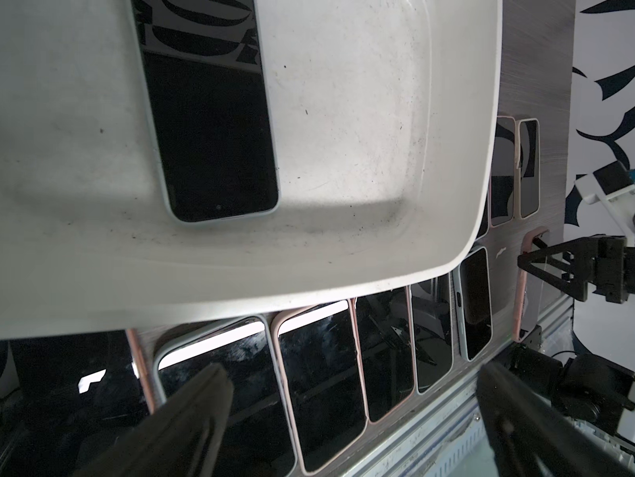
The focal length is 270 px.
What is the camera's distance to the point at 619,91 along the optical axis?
45.7 centimetres

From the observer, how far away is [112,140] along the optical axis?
16.5 cm

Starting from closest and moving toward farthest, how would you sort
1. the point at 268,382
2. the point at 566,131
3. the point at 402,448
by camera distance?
the point at 268,382 → the point at 402,448 → the point at 566,131

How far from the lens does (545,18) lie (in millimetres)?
403

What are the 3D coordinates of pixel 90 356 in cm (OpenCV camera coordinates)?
(-13.2, 6.4, 17.3)

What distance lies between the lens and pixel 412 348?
0.311 meters

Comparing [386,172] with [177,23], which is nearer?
[177,23]

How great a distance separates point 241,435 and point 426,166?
28.8cm

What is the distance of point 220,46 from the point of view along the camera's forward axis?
181 millimetres

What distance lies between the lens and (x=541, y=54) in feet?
1.335

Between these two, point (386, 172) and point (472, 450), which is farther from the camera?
point (472, 450)

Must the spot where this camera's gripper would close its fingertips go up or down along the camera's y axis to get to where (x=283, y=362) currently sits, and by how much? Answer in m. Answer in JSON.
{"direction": "down", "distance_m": 0.050}

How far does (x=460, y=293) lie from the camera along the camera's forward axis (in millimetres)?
349

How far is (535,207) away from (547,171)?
8.0cm

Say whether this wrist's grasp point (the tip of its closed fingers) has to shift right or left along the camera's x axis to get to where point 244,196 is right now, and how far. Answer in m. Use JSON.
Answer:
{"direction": "left", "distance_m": 0.062}

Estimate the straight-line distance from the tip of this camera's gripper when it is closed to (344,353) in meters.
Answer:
0.176

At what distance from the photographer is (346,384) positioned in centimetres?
26.7

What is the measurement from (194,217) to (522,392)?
187 mm

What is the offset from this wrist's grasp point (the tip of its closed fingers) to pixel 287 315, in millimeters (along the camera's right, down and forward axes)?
(-34, 12, 132)

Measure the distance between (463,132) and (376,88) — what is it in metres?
0.097

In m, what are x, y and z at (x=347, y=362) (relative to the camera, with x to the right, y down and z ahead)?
(0.031, 0.114, 0.264)

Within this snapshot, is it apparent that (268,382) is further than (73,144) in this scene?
Yes

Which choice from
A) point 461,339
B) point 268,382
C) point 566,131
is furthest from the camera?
point 566,131

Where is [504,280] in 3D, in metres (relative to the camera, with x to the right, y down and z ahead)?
(0.311, 0.065, 0.413)

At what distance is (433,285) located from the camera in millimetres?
321

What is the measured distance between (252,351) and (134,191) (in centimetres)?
13.2

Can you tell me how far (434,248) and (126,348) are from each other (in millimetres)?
237
